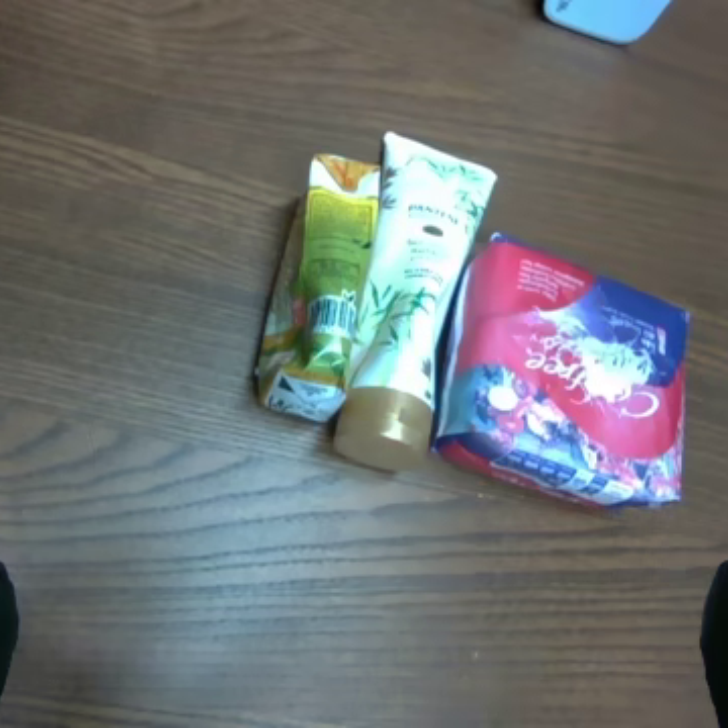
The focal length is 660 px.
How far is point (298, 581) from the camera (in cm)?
33.1
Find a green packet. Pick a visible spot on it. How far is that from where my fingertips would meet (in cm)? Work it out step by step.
Where the fingertips would meet: at (342, 597), depth ~ 9.5 cm
Green packet: at (312, 320), depth ~ 31.2 cm
Forward = object depth - fingertip depth = 31.2 - 9.5 = 21.7 cm
Right of the fingertips ~ -1.6 cm
Down from the fingertips ~ -5.5 cm
Straight-line distance = sqrt(forward**2 + right**2 + down**2) = sqrt(21.7**2 + (-1.6)**2 + (-5.5)**2) = 22.4 cm
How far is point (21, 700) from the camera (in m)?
0.285
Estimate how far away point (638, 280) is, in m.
0.451
